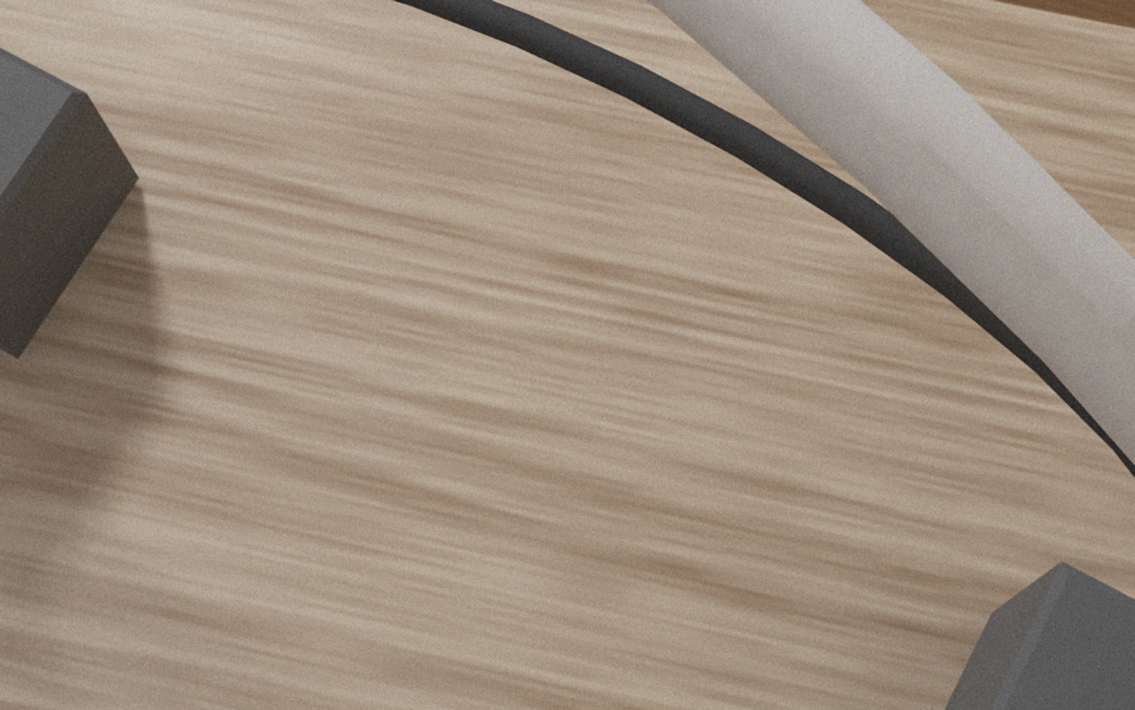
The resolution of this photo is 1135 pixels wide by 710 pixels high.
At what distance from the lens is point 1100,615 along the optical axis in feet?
1.134

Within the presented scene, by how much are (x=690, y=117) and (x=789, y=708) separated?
0.596 feet

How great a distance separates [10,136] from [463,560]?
13.8 centimetres

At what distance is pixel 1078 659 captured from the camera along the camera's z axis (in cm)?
34.3

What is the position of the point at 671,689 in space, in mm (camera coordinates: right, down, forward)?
(24, 76, 409)

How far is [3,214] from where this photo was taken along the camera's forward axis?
39.1cm

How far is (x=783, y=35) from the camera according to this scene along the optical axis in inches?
6.09

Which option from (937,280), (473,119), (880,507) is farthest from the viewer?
(473,119)

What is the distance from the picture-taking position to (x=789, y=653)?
1.350ft

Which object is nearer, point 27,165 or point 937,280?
point 937,280

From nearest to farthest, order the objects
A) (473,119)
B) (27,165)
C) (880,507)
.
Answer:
(27,165)
(880,507)
(473,119)

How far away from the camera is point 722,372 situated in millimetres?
431

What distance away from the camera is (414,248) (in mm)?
441

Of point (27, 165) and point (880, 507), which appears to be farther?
point (880, 507)

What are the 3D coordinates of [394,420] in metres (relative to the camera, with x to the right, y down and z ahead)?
(-0.041, 0.015, 0.429)

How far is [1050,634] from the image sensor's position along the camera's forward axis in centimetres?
34.5

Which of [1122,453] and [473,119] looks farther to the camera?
[473,119]

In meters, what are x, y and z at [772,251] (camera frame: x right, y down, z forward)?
(0.050, -0.025, 0.440)

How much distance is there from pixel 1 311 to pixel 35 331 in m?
0.022

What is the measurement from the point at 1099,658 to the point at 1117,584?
76 mm

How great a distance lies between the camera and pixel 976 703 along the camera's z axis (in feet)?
1.192

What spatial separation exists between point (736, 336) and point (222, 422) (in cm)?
12.4
